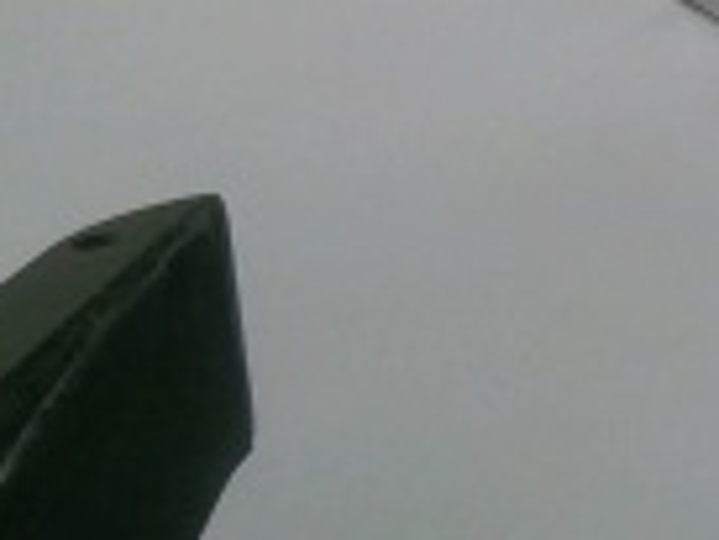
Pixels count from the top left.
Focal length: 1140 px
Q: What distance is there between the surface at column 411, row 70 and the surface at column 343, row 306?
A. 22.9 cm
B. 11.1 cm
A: B.
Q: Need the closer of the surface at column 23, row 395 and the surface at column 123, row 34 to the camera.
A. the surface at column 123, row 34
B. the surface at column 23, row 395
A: B.
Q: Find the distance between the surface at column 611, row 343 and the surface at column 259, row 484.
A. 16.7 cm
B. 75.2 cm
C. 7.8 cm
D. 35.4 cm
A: C.
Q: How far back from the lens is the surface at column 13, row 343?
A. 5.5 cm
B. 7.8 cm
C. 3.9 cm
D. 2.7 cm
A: B.
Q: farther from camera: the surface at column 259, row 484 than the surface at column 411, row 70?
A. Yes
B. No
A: B.
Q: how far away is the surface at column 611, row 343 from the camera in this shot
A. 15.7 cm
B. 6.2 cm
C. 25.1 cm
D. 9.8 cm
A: C.
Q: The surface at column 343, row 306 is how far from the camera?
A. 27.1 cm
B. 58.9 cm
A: A.
